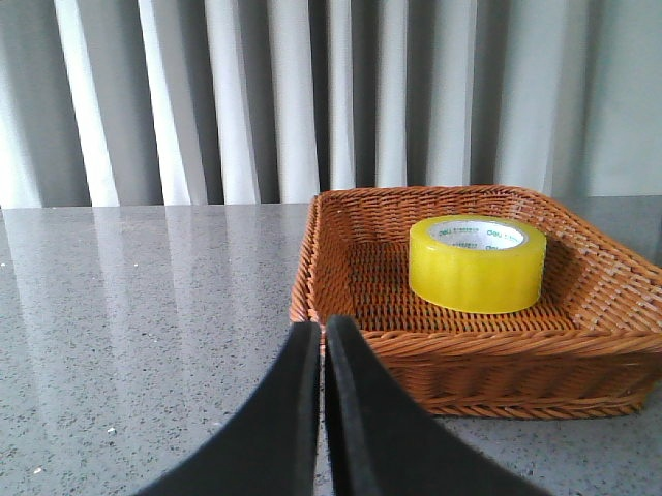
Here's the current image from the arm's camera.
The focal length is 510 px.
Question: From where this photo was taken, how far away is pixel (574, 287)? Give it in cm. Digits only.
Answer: 40.6

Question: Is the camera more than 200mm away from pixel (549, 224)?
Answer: yes

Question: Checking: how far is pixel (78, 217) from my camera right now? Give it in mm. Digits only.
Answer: 742

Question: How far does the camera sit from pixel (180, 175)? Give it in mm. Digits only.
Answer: 768

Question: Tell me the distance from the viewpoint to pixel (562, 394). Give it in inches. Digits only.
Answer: 11.2

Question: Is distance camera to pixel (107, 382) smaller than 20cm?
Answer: no

